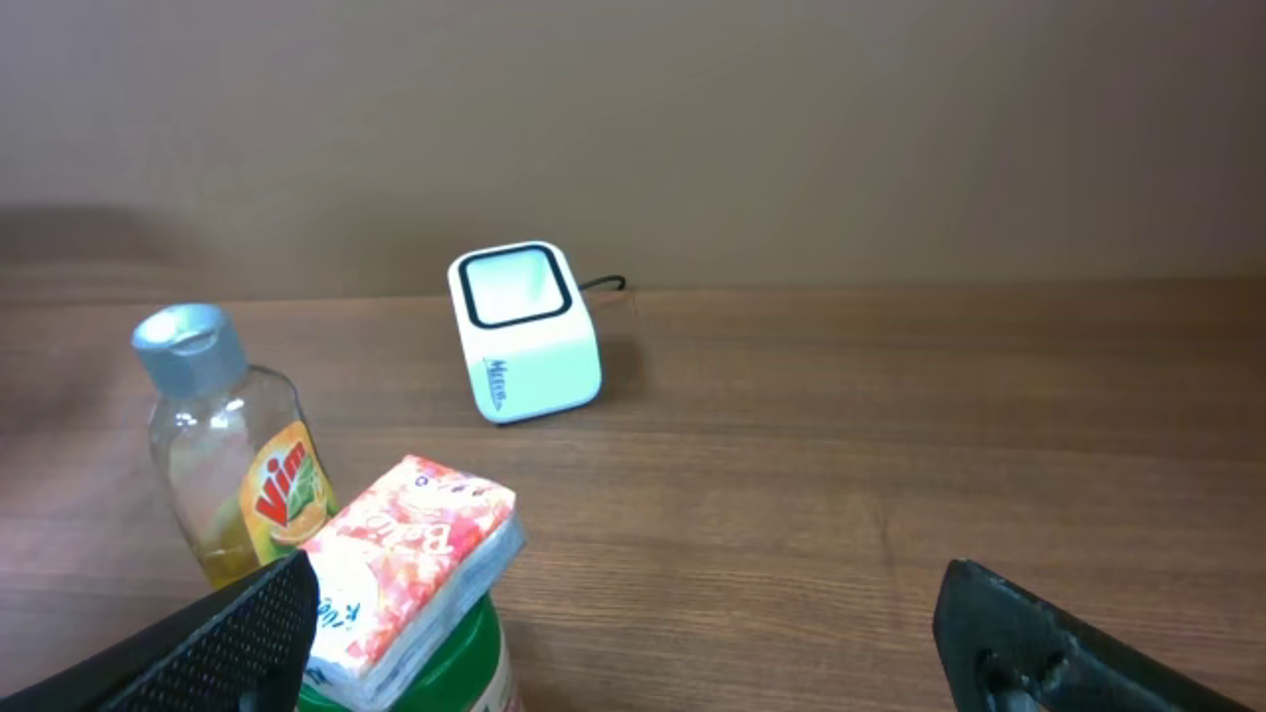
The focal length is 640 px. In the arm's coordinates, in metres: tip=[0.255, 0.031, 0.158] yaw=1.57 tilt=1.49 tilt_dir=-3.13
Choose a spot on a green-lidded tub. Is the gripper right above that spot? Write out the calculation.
Green-lidded tub: pixel (463, 683)
Where the gripper would land: below the image
Gap right in the image ~ -0.057 m
Gap up in the image ~ 0.053 m
Image right, in the arm's axes = (cos(yaw), sin(yaw)) = (cos(1.57), sin(1.57)) = (0.001, 1.000)
Image up, in the arm's axes = (-sin(yaw), cos(yaw)) = (-1.000, 0.001)
Move = gap right * image right + gap up * image up = -0.057 * (0.001, 1.000) + 0.053 * (-1.000, 0.001) = (-0.053, -0.057) m
Target = tip + move = (0.255, 0.031) + (-0.053, -0.057) = (0.202, -0.026) m
Distance to move = sqrt((-0.053)**2 + (-0.057)**2) = 0.078 m
Lined up (within 0.02 m)? 0.078 >= 0.02, so no
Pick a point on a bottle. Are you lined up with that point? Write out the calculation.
Bottle: pixel (230, 442)
Where the gripper would land: below the image
Gap right in the image ~ -0.155 m
Gap up in the image ~ 0.125 m
Image right, in the arm's axes = (cos(yaw), sin(yaw)) = (cos(1.57), sin(1.57)) = (0.001, 1.000)
Image up, in the arm's axes = (-sin(yaw), cos(yaw)) = (-1.000, 0.001)
Move = gap right * image right + gap up * image up = -0.155 * (0.001, 1.000) + 0.125 * (-1.000, 0.001) = (-0.125, -0.155) m
Target = tip + move = (0.255, 0.031) + (-0.125, -0.155) = (0.130, -0.124) m
Distance to move = sqrt((-0.125)**2 + (-0.155)**2) = 0.199 m
Lined up (within 0.02 m)? 0.199 >= 0.02, so no
